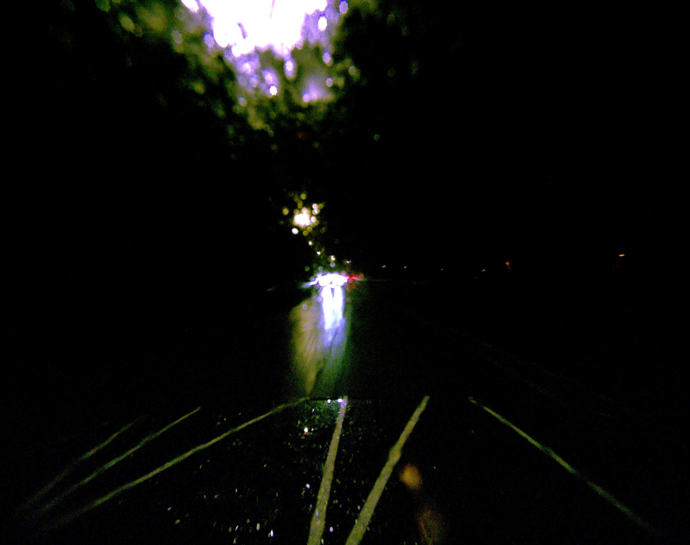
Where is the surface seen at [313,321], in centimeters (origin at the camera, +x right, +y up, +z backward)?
(-117, -164, -859)

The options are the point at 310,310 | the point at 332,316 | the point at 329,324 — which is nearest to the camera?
the point at 329,324

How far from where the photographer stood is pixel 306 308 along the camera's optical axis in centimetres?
1217

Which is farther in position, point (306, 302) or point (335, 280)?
point (335, 280)

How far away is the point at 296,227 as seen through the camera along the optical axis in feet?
44.9

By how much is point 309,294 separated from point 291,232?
6.17 metres

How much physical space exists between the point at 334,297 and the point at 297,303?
14.1 feet

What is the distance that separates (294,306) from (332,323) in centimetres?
451

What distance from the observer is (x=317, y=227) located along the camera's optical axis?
3684 centimetres

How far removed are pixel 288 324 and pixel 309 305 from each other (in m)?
5.00

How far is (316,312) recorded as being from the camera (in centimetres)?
1070

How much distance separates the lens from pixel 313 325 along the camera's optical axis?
7.93 metres

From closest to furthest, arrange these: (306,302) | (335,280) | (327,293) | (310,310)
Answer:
(310,310)
(306,302)
(327,293)
(335,280)

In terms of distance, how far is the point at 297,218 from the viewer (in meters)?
13.3

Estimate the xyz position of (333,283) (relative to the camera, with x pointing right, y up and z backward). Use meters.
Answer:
(-1.69, -1.18, -32.81)

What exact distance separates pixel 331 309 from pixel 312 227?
26637 millimetres

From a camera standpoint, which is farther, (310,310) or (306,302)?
(306,302)

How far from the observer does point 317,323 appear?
8.16 m

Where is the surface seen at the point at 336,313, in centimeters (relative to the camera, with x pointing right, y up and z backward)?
(-42, -160, -1025)

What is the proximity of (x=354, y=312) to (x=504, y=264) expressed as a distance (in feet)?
67.2

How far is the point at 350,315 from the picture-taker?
9600 mm

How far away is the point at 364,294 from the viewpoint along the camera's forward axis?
1878 cm

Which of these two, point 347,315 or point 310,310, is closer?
point 347,315
